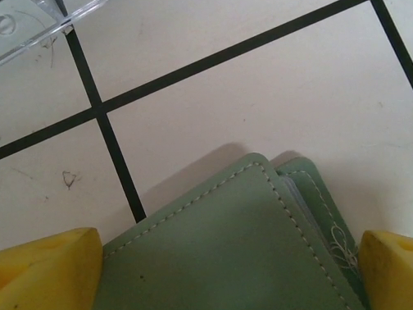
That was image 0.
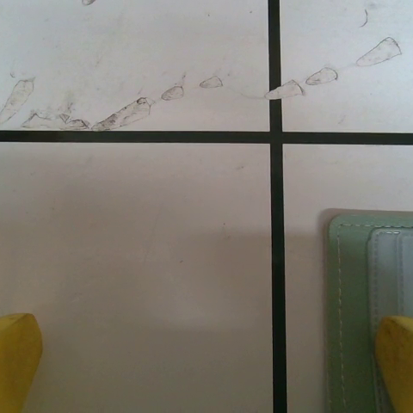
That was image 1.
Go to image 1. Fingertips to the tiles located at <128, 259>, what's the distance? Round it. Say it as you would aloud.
three centimetres
